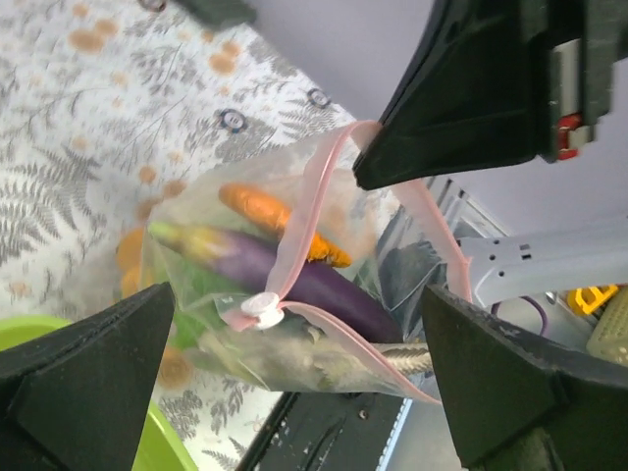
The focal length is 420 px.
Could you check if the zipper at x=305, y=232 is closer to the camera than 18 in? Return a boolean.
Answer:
true
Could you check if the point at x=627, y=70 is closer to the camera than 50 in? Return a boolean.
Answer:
true
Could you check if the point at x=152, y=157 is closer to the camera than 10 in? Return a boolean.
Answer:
false
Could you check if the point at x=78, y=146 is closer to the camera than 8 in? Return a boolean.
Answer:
false
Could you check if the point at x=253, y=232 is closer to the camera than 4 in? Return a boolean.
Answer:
false
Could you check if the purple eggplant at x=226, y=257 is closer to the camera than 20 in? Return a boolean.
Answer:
true
